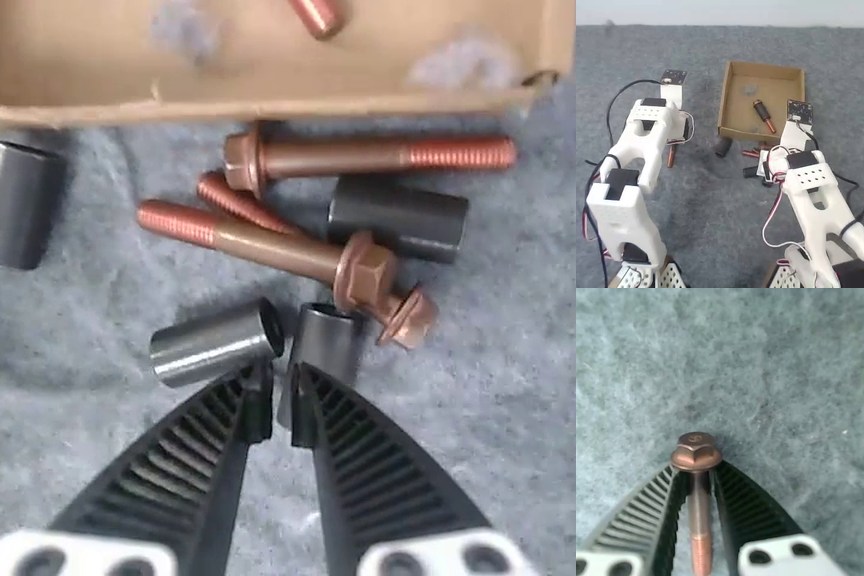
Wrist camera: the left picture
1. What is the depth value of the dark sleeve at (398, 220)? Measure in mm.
136 millimetres.
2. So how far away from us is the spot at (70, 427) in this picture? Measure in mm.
181 millimetres.
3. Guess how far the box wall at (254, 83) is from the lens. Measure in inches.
6.1 inches.
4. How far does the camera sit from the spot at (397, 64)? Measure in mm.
144 millimetres.
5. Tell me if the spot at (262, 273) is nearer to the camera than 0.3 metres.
Yes.
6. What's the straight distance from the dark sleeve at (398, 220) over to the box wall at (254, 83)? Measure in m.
0.058 metres.
